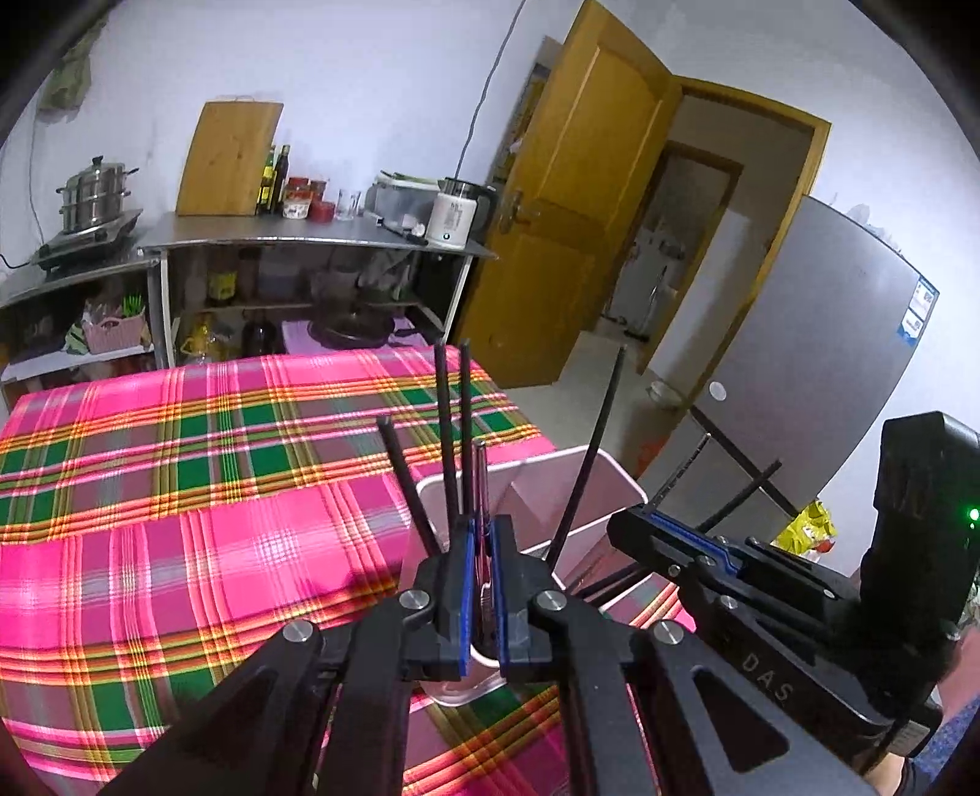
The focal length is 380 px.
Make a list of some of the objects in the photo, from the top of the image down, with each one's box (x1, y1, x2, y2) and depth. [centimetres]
wooden door: [456, 0, 680, 387], 119.8 cm
dark glass bottle: [270, 145, 290, 215], 94.8 cm
dark glass bottle: [255, 145, 275, 215], 99.1 cm
clear plastic container: [372, 174, 439, 229], 117.3 cm
white electric kettle: [426, 178, 497, 249], 107.5 cm
clear plastic container: [257, 246, 302, 302], 114.6 cm
clear plastic container: [399, 446, 647, 707], 24.9 cm

